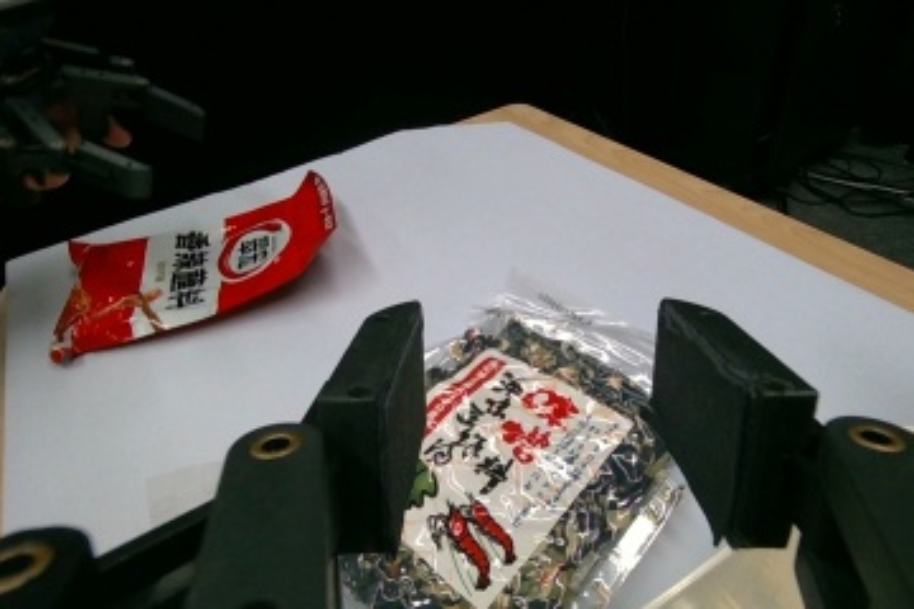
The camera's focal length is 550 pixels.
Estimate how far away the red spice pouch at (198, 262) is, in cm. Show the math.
True size ≈ 20.1 cm
Endpoints: (66, 302), (334, 222)
Size in pixels = √((334 − 66)² + (302 − 222)²) = 280 px
Distance from the camera = focal length × true size / size in pixels = 550 × 20.1 / 280 = 39.5 cm
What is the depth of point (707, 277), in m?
0.396
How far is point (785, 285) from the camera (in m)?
0.383
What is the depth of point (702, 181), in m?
0.541
